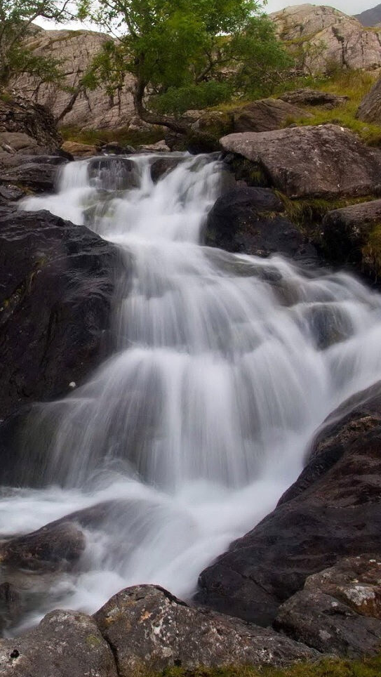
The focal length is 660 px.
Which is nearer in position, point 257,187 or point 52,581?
point 52,581

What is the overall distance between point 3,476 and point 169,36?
56.3 feet

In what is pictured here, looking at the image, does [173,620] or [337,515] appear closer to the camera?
[173,620]

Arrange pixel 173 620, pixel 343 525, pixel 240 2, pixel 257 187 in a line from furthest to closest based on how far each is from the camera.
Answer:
1. pixel 240 2
2. pixel 257 187
3. pixel 343 525
4. pixel 173 620

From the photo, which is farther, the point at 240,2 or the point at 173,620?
the point at 240,2

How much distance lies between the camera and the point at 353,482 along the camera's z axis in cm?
587

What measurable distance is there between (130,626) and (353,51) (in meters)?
30.9

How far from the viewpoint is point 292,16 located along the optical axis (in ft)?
121

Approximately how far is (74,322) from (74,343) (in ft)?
1.05

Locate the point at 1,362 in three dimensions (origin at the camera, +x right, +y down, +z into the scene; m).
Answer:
(-2.60, 0.32, 9.14)

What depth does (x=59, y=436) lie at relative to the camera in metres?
7.98

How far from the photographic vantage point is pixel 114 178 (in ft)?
53.1

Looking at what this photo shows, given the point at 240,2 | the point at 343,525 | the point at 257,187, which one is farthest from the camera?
the point at 240,2

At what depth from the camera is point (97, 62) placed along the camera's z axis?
910 inches

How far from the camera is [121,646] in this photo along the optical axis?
363 centimetres

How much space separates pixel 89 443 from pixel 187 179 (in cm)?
892

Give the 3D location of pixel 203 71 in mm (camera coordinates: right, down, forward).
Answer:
(473, -9962, 24148)

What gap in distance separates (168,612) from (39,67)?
26.9 metres

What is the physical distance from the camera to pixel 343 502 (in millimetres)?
5663

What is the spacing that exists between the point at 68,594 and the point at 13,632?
23.5 inches

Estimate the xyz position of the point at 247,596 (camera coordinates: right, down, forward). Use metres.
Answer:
(0.41, 1.88, 4.99)

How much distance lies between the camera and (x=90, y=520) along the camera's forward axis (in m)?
6.55

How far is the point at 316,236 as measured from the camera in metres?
12.5
